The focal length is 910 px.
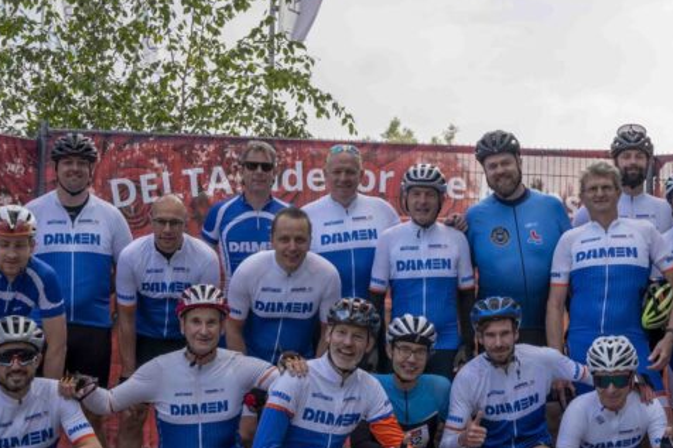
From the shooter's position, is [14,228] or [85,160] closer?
[14,228]

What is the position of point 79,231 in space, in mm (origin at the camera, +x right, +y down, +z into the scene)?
(-1781, 48, 6519)

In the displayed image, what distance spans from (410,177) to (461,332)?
1247 mm

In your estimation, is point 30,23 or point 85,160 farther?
point 30,23

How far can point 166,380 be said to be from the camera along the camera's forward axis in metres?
5.61

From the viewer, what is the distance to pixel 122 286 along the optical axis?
6438 mm

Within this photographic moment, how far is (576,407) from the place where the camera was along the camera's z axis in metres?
5.49

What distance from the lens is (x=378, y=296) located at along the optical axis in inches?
253

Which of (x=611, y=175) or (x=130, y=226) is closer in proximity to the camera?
(x=611, y=175)

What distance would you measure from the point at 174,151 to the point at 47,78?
21.3 ft

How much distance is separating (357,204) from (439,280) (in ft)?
3.07

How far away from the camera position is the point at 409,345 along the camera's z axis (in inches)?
216

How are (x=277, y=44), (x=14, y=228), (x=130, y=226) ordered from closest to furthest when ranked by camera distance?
(x=14, y=228)
(x=130, y=226)
(x=277, y=44)

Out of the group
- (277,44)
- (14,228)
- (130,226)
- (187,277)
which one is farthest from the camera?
(277,44)

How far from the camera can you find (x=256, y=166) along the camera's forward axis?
666 centimetres

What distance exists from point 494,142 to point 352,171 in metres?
1.06

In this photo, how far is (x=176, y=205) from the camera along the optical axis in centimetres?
637

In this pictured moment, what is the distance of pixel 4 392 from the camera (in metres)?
5.17

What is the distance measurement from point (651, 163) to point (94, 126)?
898 cm

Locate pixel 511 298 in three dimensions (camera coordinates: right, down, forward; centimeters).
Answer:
(116, 49, 593)

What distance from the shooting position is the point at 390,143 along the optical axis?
8456 millimetres

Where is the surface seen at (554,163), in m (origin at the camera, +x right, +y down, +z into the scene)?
(2.03, -0.57, 8.30)

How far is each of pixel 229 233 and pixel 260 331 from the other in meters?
0.95
